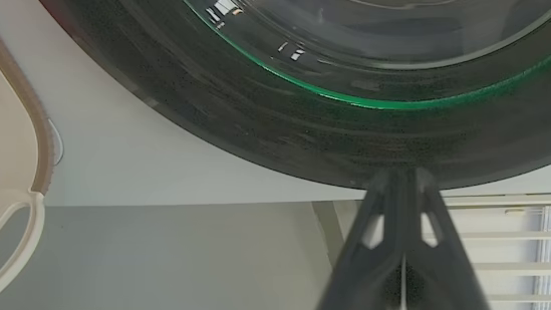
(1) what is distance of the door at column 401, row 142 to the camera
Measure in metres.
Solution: roughly 0.372 metres
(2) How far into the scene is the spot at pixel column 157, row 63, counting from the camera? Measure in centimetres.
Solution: roughly 37.9 centimetres
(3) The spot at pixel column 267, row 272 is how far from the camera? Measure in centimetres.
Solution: roughly 136.8 centimetres
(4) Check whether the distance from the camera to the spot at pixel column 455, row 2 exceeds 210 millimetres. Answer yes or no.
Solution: yes
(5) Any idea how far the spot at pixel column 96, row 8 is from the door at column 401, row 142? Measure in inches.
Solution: roughly 9.2 inches
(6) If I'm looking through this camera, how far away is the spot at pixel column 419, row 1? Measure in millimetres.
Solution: roughly 355 millimetres
